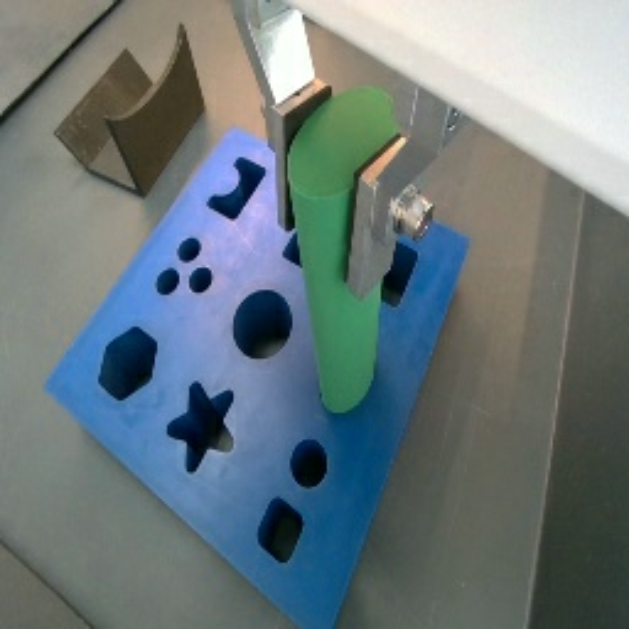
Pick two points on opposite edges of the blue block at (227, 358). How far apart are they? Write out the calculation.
Physical size ≈ 22.6 cm
Opposite edges: (107, 302), (401, 439)
Size in pixels = sqrt((401 - 107)^2 + (439 - 302)^2) = 324 px
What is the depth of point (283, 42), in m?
0.123
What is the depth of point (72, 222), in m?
0.397
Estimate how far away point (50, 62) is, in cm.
50.2
